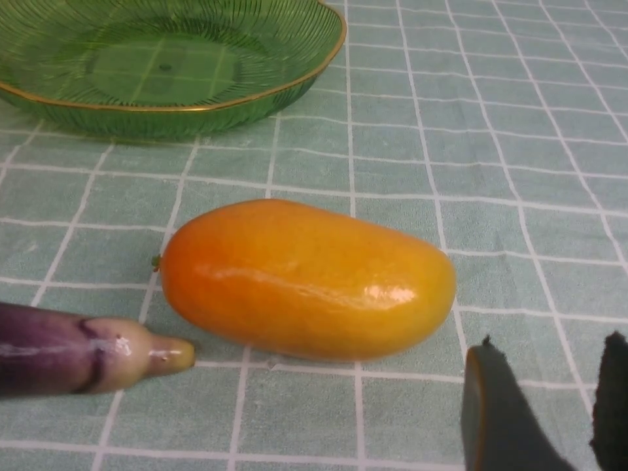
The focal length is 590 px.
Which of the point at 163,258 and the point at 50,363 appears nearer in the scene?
the point at 50,363

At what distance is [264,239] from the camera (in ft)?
0.72

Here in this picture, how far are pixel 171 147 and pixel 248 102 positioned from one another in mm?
56

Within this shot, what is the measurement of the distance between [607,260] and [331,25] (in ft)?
0.79

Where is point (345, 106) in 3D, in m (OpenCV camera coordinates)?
(0.021, -0.088, 0.406)

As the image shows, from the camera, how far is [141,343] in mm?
222

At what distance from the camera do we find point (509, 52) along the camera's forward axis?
1.594 ft

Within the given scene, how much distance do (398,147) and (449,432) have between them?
0.20 m

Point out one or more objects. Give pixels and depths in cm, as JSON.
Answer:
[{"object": "eggplant", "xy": [20, 346], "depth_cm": 19.3}, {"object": "mango", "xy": [309, 281], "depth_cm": 21.1}]

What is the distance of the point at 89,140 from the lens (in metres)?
0.35

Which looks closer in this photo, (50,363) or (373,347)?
(50,363)

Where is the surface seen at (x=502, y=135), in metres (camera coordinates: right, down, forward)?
(0.124, -0.066, 0.393)

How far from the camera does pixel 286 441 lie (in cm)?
22.2

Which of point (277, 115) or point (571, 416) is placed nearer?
point (571, 416)

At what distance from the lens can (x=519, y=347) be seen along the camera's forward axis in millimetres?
262

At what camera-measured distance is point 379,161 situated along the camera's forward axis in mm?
361

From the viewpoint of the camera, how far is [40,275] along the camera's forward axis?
0.28m

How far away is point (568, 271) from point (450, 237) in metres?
0.06
